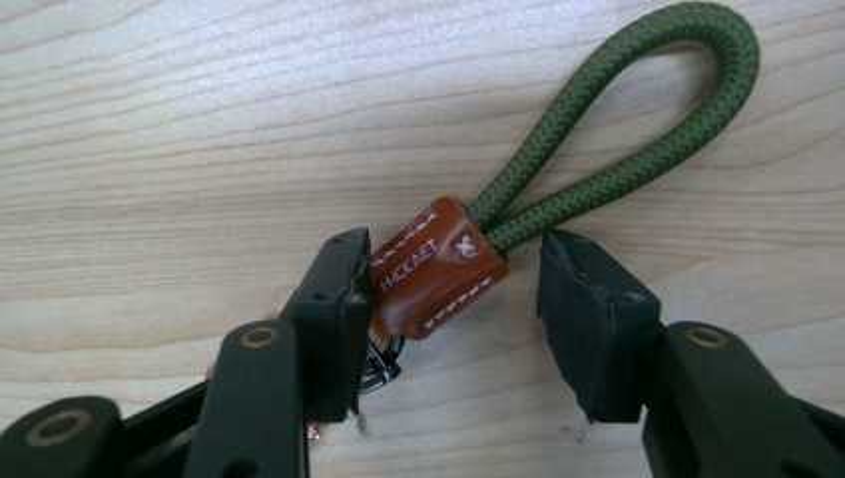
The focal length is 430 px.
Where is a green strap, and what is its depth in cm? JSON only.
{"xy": [706, 24], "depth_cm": 8.4}
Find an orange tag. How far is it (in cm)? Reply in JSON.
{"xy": [439, 263], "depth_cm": 10.5}
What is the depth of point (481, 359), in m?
0.123
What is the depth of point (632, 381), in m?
0.071
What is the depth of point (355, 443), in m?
0.138
